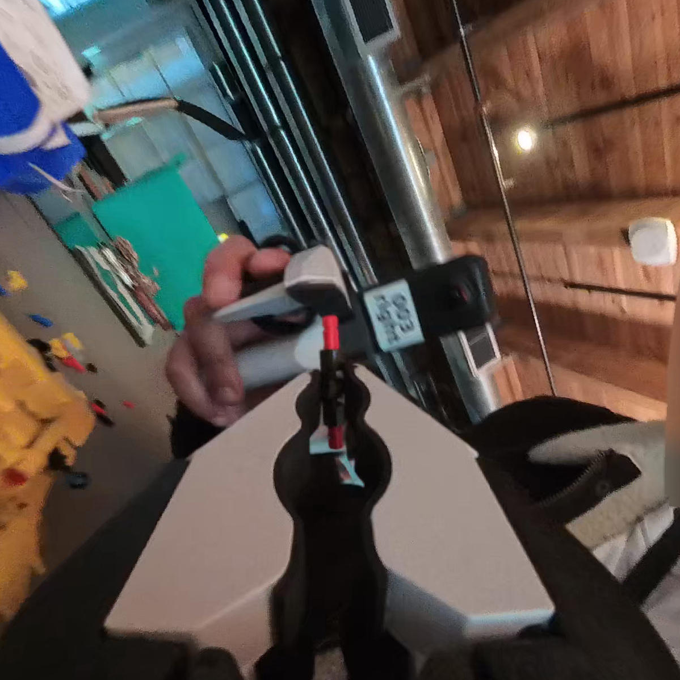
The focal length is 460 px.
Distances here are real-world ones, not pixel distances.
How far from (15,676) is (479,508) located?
0.240ft

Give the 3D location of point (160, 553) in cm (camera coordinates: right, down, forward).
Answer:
(-2.9, 3.5, 7.0)

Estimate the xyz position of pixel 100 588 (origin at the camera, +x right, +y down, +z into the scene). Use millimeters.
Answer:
(-36, 38, 63)

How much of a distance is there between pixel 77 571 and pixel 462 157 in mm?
4739

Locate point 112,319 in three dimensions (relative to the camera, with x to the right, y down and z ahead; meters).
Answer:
(-0.323, -0.020, 0.664)

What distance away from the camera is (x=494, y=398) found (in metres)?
4.594

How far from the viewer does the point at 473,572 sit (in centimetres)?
6.6

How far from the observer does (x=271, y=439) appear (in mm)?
97

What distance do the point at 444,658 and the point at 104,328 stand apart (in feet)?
2.052

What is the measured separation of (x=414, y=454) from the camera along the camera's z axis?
94 millimetres

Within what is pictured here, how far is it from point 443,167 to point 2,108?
453.8 centimetres

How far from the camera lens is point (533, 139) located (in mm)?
3388

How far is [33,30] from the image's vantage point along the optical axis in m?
0.529

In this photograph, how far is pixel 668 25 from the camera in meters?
2.527

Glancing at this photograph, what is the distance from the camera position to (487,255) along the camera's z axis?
458.6 centimetres

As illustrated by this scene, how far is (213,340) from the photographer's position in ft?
0.813
